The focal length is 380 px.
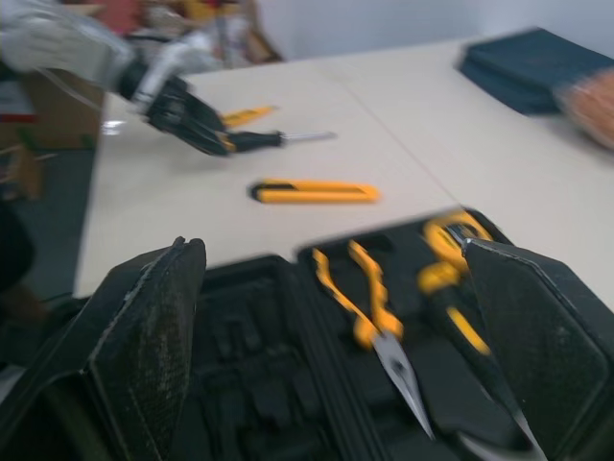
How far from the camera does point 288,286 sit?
30.5 cm

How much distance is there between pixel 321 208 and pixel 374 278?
5.11 inches

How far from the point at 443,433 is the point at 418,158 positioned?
348mm

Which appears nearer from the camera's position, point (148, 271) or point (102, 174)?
point (148, 271)

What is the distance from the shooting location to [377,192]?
43.2cm

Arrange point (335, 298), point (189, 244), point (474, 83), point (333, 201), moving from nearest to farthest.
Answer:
point (189, 244), point (335, 298), point (333, 201), point (474, 83)

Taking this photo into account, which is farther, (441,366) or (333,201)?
(333,201)

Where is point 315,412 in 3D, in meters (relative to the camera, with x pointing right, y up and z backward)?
(0.005, -0.113, -0.238)

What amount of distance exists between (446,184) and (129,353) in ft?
1.459

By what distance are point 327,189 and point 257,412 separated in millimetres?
260

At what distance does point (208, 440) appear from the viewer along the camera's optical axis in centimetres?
23.2

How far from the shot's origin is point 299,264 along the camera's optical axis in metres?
0.325

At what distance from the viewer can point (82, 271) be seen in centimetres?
35.3

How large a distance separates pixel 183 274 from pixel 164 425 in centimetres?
3.0

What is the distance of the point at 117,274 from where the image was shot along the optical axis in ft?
0.229

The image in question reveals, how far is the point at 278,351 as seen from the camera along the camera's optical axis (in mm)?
272

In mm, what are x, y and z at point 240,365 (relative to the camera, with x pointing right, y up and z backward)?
(-48, -94, -267)

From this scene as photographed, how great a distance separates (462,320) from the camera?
0.920ft

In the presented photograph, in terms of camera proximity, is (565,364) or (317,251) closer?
(565,364)

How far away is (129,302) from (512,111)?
65.6 cm

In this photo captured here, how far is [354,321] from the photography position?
282mm

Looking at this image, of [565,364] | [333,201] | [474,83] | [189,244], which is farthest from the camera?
[474,83]

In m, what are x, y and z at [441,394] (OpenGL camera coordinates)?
(0.088, -0.105, -0.246)
